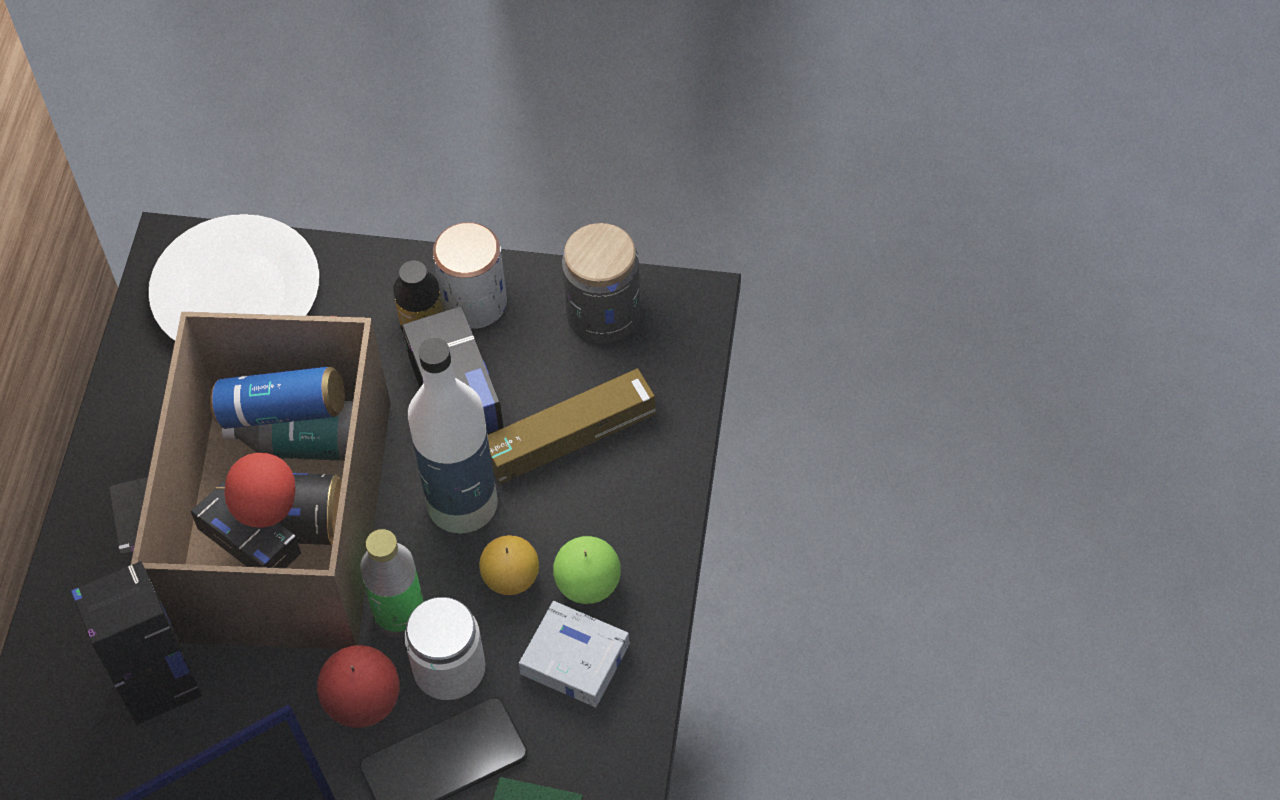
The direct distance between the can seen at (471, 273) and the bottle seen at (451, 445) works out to 27cm.
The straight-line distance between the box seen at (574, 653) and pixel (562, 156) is 140cm.
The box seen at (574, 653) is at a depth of 222cm.
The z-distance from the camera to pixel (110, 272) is 270cm.
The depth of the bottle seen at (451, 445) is 217cm.
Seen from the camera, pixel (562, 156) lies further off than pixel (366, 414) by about 119cm.
